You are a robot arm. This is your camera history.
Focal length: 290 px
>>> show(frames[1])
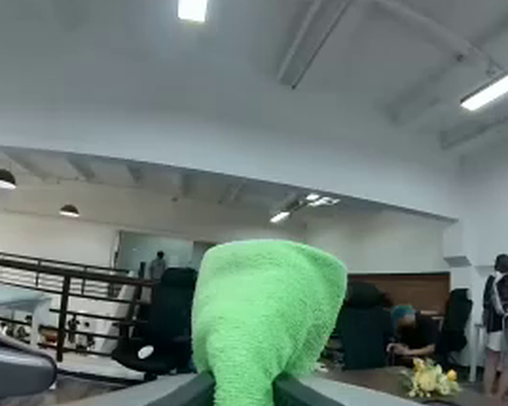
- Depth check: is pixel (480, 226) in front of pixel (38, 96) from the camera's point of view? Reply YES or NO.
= NO
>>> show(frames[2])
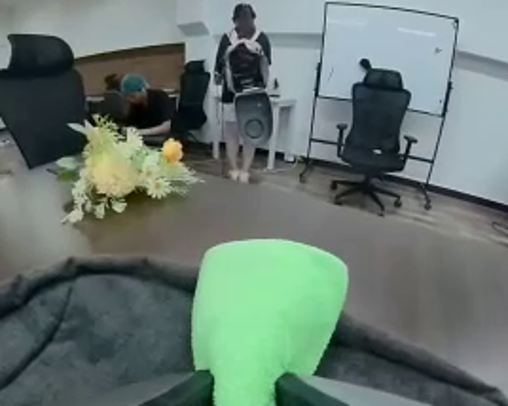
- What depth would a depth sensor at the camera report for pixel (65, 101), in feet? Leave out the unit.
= 3.6
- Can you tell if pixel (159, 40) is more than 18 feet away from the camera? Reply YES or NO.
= NO
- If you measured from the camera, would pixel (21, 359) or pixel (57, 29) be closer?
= pixel (21, 359)
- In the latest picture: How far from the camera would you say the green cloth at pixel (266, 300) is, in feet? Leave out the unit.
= 0.3
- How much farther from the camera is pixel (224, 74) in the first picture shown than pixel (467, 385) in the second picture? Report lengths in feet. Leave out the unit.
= 9.8
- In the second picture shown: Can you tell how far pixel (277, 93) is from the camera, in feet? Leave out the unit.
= 10.2
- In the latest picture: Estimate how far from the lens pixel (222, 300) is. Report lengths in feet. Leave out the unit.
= 0.4
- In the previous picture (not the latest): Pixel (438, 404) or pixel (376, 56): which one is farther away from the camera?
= pixel (376, 56)
